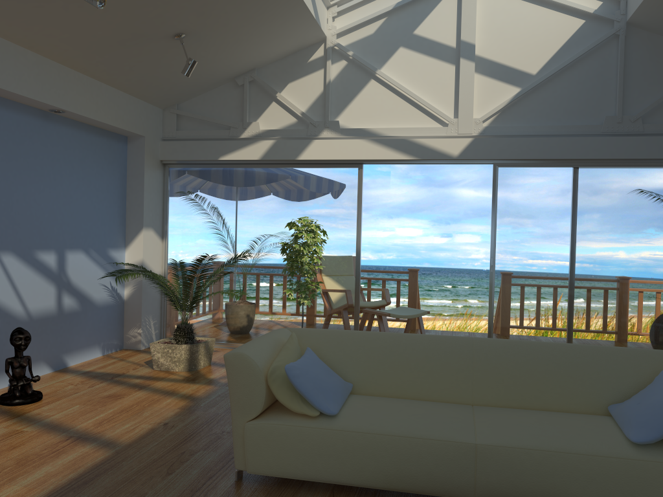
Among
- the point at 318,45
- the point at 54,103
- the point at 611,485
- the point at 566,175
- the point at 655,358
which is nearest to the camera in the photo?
the point at 611,485

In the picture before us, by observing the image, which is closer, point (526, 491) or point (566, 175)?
point (526, 491)

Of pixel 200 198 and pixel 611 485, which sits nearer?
pixel 611 485

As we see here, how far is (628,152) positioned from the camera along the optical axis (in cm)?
520

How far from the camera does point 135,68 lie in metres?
5.11

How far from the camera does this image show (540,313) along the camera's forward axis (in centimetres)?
544

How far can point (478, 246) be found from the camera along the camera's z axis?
1196 centimetres

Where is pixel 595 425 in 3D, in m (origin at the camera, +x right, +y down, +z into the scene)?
(1.25, 0.84, 2.72)

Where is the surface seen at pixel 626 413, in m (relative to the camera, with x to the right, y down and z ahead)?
(1.37, 0.76, 2.66)

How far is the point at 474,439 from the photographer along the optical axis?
8.42ft

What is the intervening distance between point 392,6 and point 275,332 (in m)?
3.80

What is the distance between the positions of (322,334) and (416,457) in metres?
1.08

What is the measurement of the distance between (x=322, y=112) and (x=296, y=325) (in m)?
2.22

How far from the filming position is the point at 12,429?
3490 mm

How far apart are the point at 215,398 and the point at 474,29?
4105 millimetres

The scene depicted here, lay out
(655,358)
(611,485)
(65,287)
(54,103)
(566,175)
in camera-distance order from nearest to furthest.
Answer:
(611,485)
(655,358)
(54,103)
(65,287)
(566,175)

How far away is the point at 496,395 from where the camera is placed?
3.11 metres

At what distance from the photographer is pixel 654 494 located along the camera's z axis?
236 cm

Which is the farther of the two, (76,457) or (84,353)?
(84,353)

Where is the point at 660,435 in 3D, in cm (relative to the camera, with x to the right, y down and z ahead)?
(139, 79, 242)

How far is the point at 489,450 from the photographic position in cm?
252

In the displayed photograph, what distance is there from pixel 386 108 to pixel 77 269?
3318 millimetres

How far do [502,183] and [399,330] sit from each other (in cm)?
285
